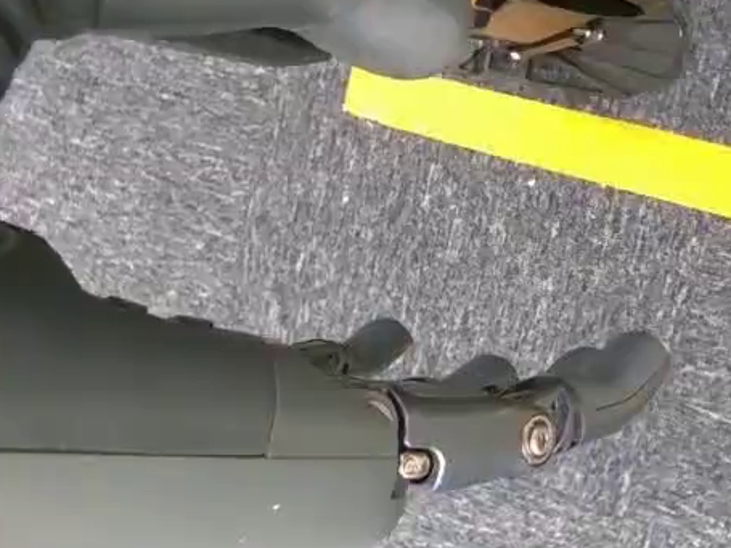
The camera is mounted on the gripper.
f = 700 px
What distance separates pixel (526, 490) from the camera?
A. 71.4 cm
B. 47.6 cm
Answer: A.
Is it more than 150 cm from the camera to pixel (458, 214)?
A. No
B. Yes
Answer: A.
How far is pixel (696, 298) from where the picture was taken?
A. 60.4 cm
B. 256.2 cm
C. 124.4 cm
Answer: A.
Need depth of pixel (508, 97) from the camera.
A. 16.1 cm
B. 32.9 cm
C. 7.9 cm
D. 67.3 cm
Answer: D.
